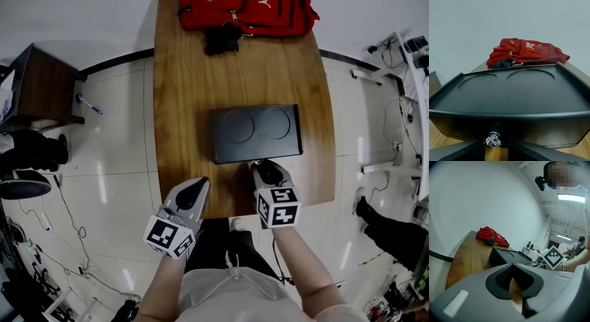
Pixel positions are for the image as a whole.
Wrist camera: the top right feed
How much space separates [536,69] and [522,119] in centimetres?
11.3

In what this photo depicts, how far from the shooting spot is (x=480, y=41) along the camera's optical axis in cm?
81.6

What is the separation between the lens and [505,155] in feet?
0.313

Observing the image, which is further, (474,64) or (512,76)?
(474,64)

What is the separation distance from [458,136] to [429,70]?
4.778ft

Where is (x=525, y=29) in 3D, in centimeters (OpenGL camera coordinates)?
(14.3, 44.8, -73.9)

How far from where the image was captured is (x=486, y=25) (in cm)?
74.7

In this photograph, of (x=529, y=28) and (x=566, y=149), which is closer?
(x=566, y=149)

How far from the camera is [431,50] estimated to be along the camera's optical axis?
87.0cm

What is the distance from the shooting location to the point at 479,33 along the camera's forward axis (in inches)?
30.85

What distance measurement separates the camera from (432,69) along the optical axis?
3.263ft

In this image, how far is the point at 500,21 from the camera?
0.728m

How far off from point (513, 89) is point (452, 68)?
113.0 centimetres

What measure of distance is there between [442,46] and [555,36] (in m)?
1.187

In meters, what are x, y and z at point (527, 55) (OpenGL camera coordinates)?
(0.099, 0.138, -0.486)

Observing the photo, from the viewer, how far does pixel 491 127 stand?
9.1 centimetres

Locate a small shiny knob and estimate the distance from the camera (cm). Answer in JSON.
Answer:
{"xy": [494, 139], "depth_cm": 8.1}

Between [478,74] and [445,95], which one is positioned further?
[478,74]
